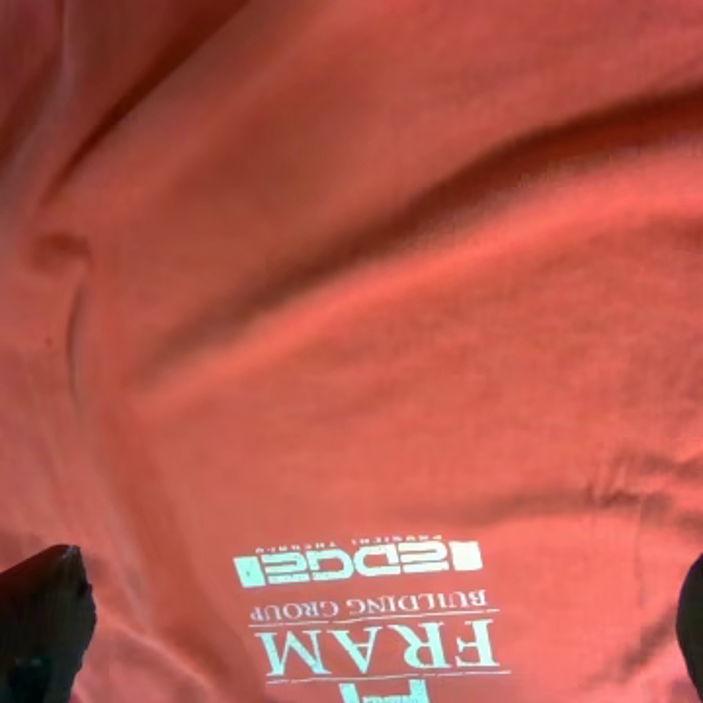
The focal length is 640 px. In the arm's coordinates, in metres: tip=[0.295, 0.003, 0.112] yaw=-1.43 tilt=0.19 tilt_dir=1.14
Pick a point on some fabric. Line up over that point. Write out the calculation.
Fabric: pixel (393, 311)
Going straight down, the gripper lands at: (445, 336)
Gap right in the image ~ -0.018 m
Gap up in the image ~ 0.008 m
Image right, in the arm's axes = (cos(yaw), sin(yaw)) = (cos(-1.43), sin(-1.43)) = (0.140, -0.990)
Image up, in the arm's axes = (-sin(yaw), cos(yaw)) = (0.990, 0.140)
Move = gap right * image right + gap up * image up = -0.018 * (0.140, -0.990) + 0.008 * (0.990, 0.140) = (0.005, 0.019) m
New position = tip + move = (0.295, 0.003) + (0.005, 0.019) = (0.300, 0.022) m
Distance to move = sqrt(0.005**2 + 0.019**2) = 0.01965 m
Lined up already (within 0.02 m)? 0.01965 < 0.02, so yes
